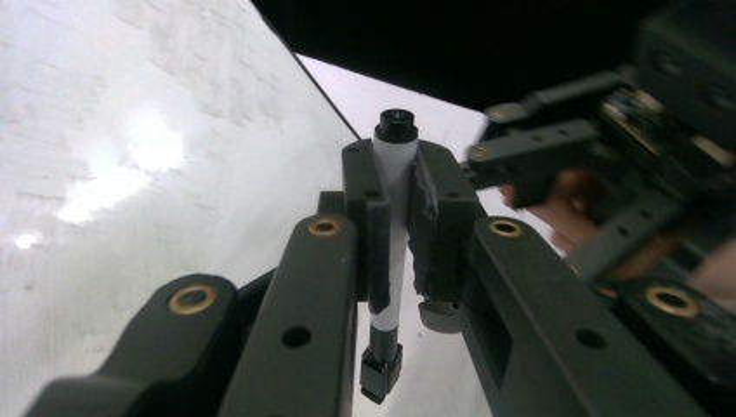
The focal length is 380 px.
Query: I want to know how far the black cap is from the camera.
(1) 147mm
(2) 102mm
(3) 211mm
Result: 2
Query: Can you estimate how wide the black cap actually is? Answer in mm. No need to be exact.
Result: 10mm
